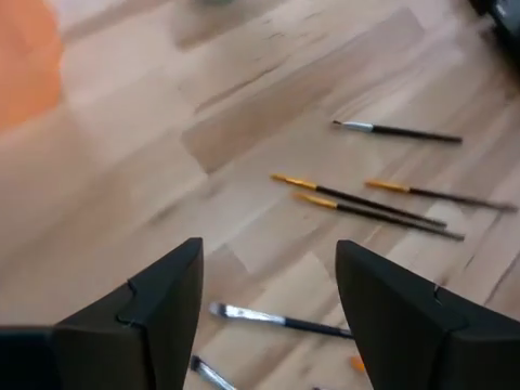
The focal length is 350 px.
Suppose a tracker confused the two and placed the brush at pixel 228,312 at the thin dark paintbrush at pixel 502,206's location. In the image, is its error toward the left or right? right
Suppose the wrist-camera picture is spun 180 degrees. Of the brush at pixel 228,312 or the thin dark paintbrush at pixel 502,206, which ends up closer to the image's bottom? the thin dark paintbrush
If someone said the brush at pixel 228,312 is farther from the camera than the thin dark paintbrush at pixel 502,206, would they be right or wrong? wrong
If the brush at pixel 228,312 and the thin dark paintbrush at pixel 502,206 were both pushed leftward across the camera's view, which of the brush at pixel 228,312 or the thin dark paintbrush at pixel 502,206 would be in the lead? the brush
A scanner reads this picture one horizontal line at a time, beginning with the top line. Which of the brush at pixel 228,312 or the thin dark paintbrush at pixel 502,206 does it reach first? the thin dark paintbrush
